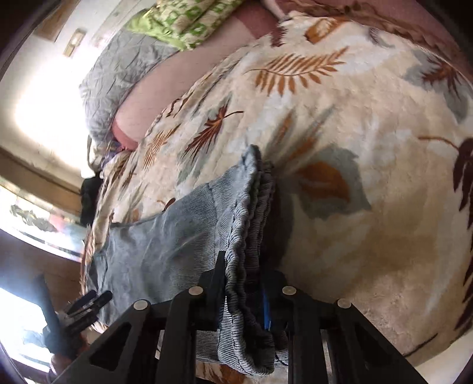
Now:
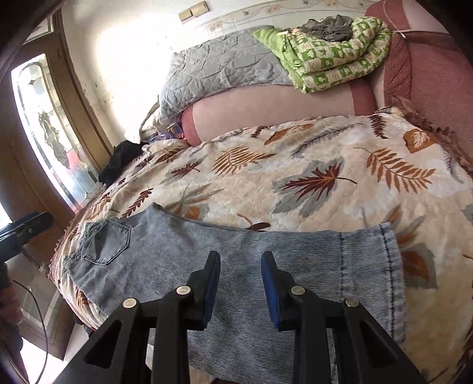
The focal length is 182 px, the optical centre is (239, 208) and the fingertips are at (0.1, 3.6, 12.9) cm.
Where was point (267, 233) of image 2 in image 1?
[167, 209]
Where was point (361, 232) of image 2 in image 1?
[229, 172]
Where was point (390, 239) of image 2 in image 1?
[248, 166]
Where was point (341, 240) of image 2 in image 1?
[210, 191]
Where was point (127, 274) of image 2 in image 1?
[111, 290]
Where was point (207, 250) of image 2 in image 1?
[141, 245]
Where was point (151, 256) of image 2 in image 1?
[118, 268]
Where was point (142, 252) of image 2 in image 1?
[114, 267]
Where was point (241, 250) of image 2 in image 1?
[155, 234]
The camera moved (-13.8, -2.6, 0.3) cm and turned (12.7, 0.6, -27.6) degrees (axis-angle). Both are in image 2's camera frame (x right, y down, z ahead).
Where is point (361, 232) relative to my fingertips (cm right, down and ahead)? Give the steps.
Match in image 1: (229, 172)
Lens distortion: too large to triangulate
Depth ≈ 16.7 cm
Right of the camera ≈ 13.5 cm
Down from the camera ≈ 2.7 cm
Offset = (right, down, depth) - fingertips = (13.5, 2.7, 16.7) - (0.1, 3.6, 12.9) = (13.4, -0.9, 3.8) cm
Between the fingers? no
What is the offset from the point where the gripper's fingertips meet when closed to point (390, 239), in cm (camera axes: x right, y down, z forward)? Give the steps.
Match in image 1: (248, 166)
Lens distortion: too large to triangulate
Depth ≈ 13.9 cm
Right of the camera ≈ 15.6 cm
Down from the camera ≈ 3.2 cm
Offset = (right, down, depth) - fingertips = (15.6, 3.2, 13.9) - (0.1, 3.6, 12.9) = (15.5, -0.4, 1.0) cm
Between the fingers? no
